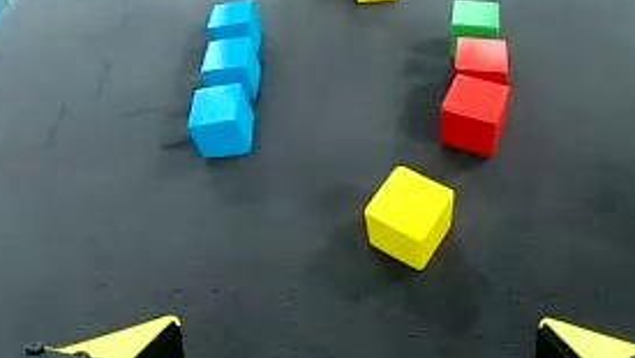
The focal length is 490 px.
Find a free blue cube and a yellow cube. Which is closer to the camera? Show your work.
Free blue cube: pixel (234, 21), depth ~ 32.1 cm
Yellow cube: pixel (409, 213), depth ~ 21.3 cm
Compare the depths: 21.3 < 32.1
Closer: yellow cube
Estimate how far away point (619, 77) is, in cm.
29.6
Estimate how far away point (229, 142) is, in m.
0.274
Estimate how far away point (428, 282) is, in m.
0.222
